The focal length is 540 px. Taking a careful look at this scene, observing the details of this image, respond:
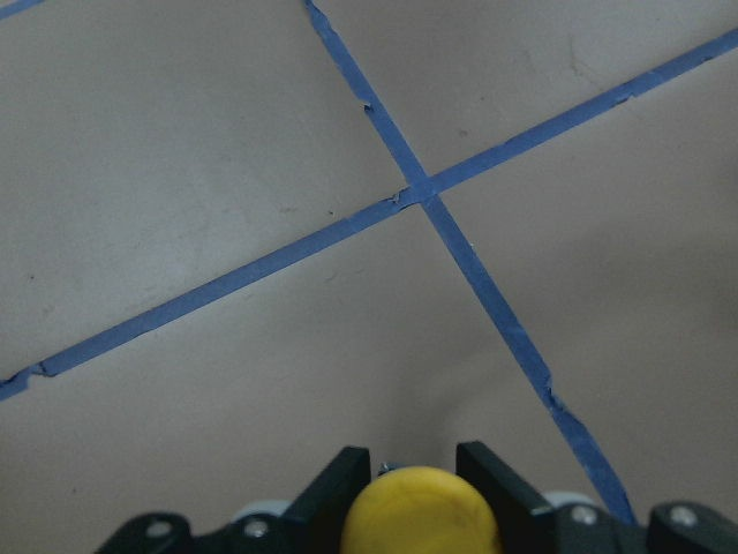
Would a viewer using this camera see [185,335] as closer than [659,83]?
Yes

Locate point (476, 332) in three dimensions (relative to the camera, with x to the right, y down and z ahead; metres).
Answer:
(0.046, 0.025, 0.236)

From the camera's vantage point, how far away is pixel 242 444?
0.228 m

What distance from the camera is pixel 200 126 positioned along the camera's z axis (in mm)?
290

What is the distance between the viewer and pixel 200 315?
25.1 centimetres

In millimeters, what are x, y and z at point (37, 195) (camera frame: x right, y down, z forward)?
(-177, -43, 283)

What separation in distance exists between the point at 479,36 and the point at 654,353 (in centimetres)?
18.9

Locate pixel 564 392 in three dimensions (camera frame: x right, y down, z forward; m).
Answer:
(0.080, 0.048, 0.224)

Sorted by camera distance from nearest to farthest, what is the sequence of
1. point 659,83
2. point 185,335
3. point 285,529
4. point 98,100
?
point 285,529 → point 185,335 → point 659,83 → point 98,100

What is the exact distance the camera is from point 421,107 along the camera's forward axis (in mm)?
282

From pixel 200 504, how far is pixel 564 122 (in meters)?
0.245

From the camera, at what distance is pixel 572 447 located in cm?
21.6

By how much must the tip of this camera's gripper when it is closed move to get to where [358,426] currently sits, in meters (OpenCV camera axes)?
(-0.017, 0.005, 0.066)

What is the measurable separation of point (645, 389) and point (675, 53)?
18.0 centimetres

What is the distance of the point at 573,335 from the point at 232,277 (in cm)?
15.8

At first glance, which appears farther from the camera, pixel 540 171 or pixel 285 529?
pixel 540 171

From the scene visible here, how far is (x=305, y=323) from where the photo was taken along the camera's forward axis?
0.245m

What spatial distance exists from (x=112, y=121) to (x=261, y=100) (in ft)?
0.275

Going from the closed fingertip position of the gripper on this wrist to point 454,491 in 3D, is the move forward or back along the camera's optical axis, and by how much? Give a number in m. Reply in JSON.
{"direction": "back", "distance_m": 0.035}

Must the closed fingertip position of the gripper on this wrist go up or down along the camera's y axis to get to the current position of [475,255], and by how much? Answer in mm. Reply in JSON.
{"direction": "up", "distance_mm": 68}

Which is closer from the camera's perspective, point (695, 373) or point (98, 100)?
point (695, 373)

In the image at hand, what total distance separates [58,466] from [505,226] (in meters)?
0.226

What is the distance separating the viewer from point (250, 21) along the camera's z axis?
0.314 m

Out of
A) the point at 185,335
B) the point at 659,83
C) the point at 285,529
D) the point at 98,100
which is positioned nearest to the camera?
the point at 285,529

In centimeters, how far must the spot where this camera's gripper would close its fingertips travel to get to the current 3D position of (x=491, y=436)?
7.1

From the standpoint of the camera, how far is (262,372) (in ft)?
0.782

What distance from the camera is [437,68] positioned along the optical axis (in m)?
0.290
